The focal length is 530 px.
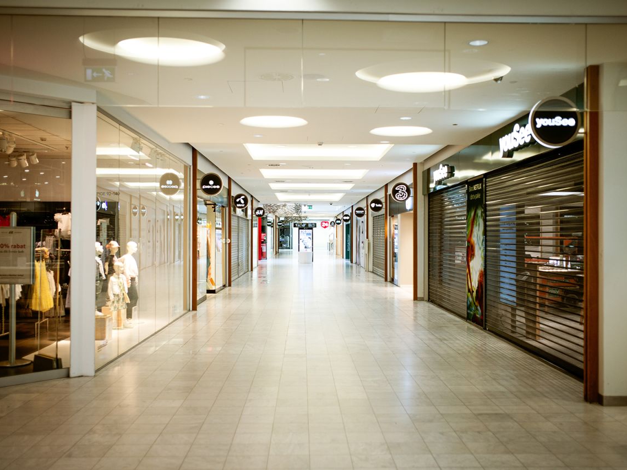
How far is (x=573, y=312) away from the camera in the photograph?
5.80 metres

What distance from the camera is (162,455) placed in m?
3.79

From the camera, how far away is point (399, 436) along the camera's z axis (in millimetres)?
4128

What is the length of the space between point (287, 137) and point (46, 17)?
5.59 metres

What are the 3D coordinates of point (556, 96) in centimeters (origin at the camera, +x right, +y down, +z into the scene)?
(200, -114, 429)

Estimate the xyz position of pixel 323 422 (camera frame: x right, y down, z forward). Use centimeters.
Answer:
(8, 158, 444)

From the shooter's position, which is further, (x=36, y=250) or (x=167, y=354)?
(x=167, y=354)

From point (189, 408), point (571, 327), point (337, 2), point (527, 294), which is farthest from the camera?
point (527, 294)

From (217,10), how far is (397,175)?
12.8 m

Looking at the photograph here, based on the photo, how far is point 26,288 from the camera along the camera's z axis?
6.03m

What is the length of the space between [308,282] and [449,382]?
12.5 metres

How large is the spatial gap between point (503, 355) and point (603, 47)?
4176 millimetres

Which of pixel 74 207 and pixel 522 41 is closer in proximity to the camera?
pixel 522 41

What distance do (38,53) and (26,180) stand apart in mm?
2184

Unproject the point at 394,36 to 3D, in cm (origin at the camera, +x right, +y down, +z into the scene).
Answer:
(61, -149, 395)

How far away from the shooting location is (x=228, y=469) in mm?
3548

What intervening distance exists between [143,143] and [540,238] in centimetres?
583

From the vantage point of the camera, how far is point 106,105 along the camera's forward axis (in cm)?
445

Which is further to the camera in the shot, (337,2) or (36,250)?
(36,250)

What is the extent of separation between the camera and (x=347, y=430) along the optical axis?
427 cm

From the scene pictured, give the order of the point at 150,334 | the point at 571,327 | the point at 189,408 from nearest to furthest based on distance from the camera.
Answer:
the point at 189,408, the point at 571,327, the point at 150,334

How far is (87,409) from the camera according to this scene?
4868 millimetres

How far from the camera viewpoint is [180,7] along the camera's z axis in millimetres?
3570
